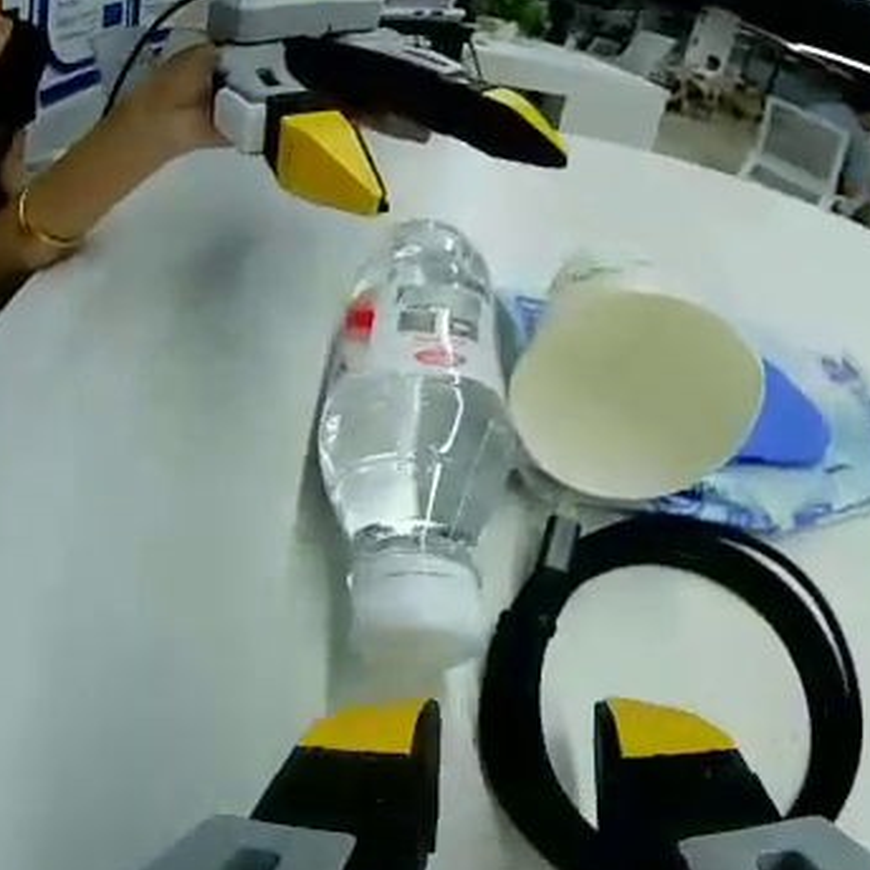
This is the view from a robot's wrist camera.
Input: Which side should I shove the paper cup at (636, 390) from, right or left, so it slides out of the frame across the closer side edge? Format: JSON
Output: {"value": "left"}
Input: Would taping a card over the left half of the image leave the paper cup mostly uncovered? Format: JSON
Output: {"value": "yes"}
